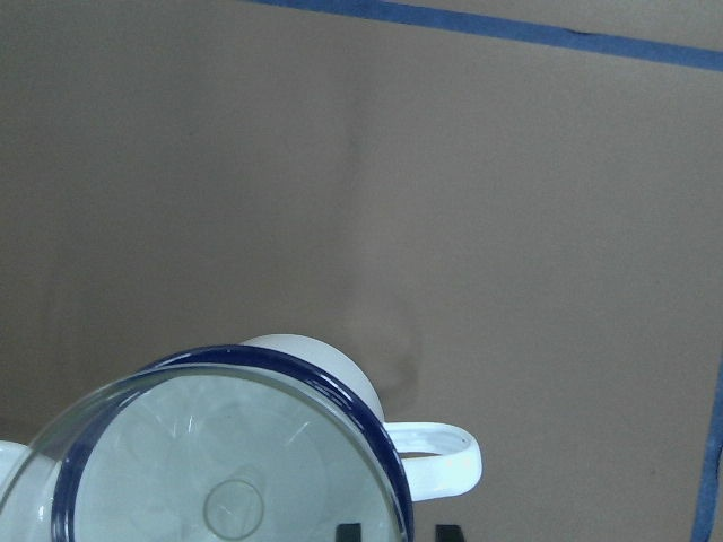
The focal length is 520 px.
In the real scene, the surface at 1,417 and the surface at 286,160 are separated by 7.6 in, point to point.
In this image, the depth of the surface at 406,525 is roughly 6.9 in.
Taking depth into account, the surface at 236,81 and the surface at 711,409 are 11.2 in apart.
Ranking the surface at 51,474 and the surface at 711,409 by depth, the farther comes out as the surface at 711,409.
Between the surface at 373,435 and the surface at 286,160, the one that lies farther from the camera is the surface at 286,160.
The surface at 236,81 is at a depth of 10.2 in.
